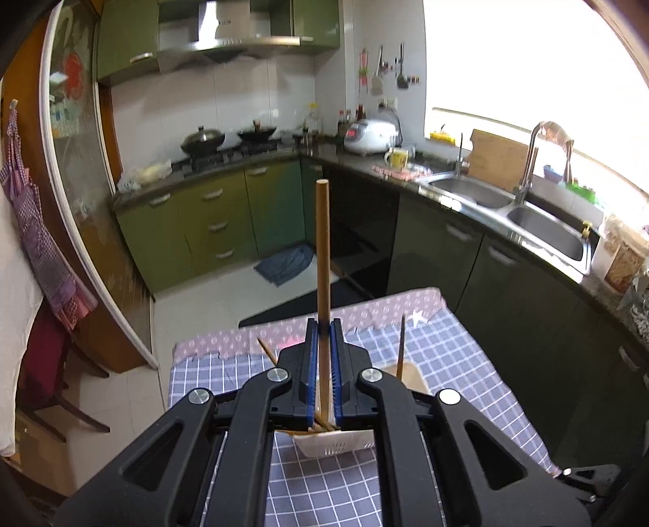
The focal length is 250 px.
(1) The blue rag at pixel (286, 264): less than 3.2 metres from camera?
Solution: Yes
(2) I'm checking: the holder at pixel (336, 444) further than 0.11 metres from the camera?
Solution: Yes
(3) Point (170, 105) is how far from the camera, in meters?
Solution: 1.31 metres
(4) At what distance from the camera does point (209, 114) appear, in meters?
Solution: 1.51 metres
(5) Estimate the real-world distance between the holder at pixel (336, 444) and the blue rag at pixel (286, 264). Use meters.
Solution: 1.68 metres
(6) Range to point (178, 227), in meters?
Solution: 1.38 metres
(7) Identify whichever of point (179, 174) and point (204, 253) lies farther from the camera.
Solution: Point (204, 253)
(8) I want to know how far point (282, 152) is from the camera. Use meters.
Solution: 1.54 metres
